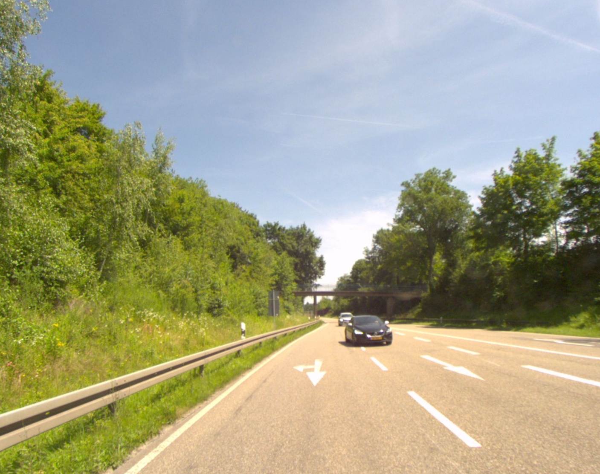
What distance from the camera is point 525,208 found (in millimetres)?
36092

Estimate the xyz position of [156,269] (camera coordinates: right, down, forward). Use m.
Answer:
(-9.02, 2.10, 24.69)

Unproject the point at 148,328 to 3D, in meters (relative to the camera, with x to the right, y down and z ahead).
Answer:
(-6.43, 3.90, 16.10)

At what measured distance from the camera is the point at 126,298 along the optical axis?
52.8 feet

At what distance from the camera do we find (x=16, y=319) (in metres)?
10.6

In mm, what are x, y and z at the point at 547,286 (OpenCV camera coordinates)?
(19961, 4017, 30776)

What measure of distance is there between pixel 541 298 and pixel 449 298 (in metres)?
19.2

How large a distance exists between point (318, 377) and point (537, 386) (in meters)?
4.95

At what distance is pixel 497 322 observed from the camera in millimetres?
33186

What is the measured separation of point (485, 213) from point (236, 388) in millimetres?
35165

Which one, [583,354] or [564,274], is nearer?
[583,354]

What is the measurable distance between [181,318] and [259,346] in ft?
14.0

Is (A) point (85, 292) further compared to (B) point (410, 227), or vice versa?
(B) point (410, 227)

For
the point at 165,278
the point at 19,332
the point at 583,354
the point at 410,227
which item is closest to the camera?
the point at 19,332

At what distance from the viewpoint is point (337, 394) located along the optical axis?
7.40 metres

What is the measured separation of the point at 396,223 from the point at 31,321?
1951 inches

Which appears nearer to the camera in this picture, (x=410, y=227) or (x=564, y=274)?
(x=564, y=274)

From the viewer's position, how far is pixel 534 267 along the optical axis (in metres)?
32.5

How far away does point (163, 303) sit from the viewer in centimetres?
1818

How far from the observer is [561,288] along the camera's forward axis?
29835mm

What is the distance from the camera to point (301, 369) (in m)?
11.2

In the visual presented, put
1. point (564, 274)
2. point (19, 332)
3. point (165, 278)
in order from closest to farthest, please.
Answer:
point (19, 332), point (165, 278), point (564, 274)

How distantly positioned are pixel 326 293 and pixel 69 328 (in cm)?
5961
